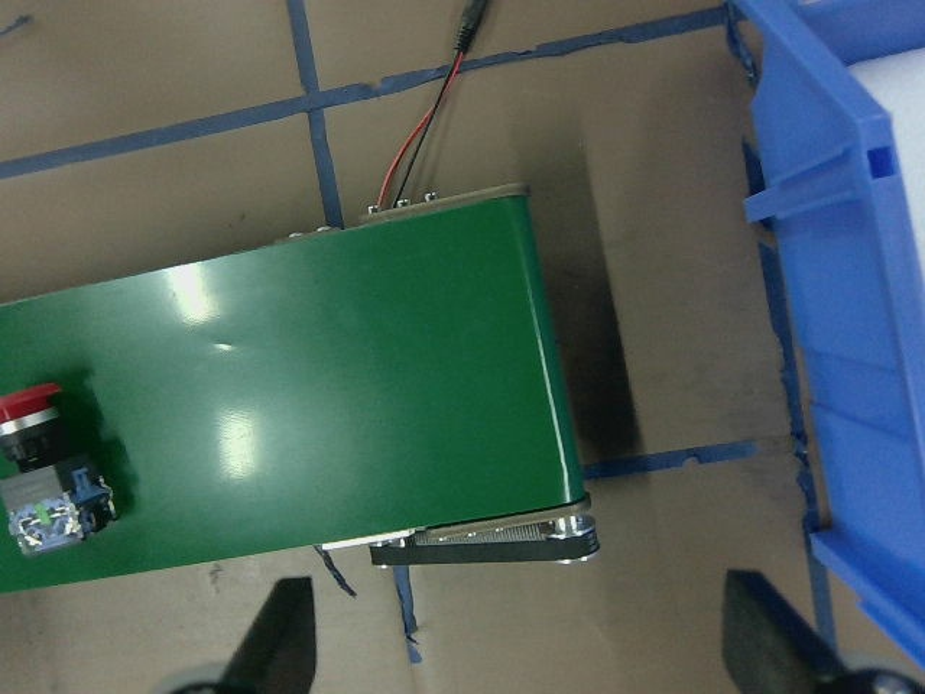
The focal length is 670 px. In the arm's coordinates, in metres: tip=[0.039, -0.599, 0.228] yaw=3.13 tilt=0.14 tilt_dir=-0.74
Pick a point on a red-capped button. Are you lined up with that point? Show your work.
Red-capped button: at (31, 401)
Going straight down, the gripper lands at: (528, 461)
Gap right in the image: about -0.243 m
Gap up in the image: about 0.032 m
Image right, in the arm's axes = (cos(yaw), sin(yaw)) = (cos(3.13), sin(3.13)) = (-1.000, 0.012)
Image up, in the arm's axes = (-sin(yaw), cos(yaw)) = (-0.012, -1.000)
Move = gap right * image right + gap up * image up = -0.243 * (-1.000, 0.012) + 0.032 * (-0.012, -1.000) = (0.243, -0.035) m
New position = tip + move = (0.039, -0.599) + (0.243, -0.035) = (0.282, -0.634) m
Length of the move = sqrt(0.243^2 + (-0.035)^2) = 0.246 m
Lined up (within 0.02 m)? 0.246 >= 0.02, so no
